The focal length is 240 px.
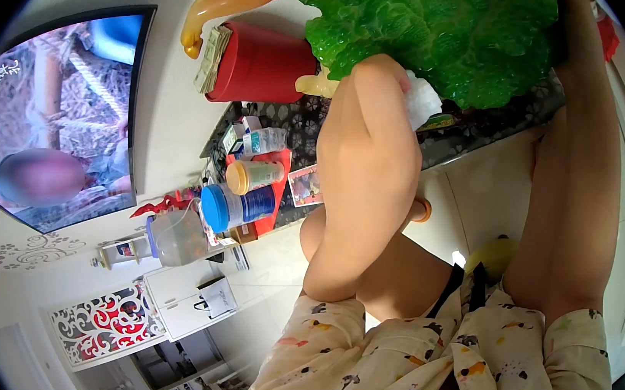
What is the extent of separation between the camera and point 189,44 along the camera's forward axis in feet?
0.450

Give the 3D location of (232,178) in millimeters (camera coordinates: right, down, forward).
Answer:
(-184, -40, 523)

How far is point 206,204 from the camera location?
22.88 inches

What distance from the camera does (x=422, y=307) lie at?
375 mm

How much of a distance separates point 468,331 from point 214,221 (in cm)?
57.3

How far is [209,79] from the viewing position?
390 millimetres

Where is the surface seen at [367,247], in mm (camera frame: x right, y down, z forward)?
(42, 40, 173)

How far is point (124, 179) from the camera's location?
68.8 cm

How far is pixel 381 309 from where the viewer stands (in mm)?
383

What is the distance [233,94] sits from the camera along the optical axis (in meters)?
0.393

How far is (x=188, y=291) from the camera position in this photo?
2.001 metres

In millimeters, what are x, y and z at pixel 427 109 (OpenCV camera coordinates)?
(66, -51, 120)

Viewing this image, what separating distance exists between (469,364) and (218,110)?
85.3 centimetres

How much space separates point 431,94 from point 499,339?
0.913ft

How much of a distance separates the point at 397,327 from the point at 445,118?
28.3cm

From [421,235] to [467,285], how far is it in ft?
1.142

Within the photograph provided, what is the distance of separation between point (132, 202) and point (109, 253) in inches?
58.63

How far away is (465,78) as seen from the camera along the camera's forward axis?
12.2cm
